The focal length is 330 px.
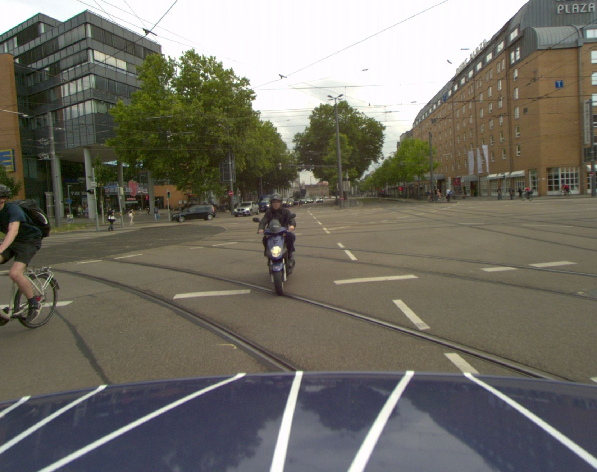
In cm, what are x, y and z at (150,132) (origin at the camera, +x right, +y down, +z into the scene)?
(-1614, -1128, 3484)

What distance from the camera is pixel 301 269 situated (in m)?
8.35

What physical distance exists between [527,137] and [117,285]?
54.3 m

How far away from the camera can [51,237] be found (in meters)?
22.0

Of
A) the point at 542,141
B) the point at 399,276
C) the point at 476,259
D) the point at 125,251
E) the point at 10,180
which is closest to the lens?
the point at 399,276

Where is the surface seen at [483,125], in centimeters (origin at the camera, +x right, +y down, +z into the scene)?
(3360, -2005, 5793)

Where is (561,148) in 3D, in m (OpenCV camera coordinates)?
(34.53, -11.57, 42.10)

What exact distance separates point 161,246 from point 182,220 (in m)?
17.7

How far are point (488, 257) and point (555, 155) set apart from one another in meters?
45.7

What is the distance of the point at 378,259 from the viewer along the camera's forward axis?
9.03 m

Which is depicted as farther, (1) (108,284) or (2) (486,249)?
(2) (486,249)

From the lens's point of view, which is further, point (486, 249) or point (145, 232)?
point (145, 232)

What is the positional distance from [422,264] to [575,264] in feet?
10.7

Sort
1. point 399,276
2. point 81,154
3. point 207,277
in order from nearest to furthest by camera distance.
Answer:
point 399,276, point 207,277, point 81,154

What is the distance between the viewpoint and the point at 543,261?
7.71 meters

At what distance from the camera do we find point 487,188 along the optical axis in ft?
193

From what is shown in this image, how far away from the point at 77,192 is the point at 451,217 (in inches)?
2127

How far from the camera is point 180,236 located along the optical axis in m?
17.4

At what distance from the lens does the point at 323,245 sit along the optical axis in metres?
12.2

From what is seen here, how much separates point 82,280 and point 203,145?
32968 millimetres

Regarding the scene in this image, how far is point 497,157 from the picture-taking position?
5344cm

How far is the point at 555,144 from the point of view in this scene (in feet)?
138

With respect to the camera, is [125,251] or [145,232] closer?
[125,251]
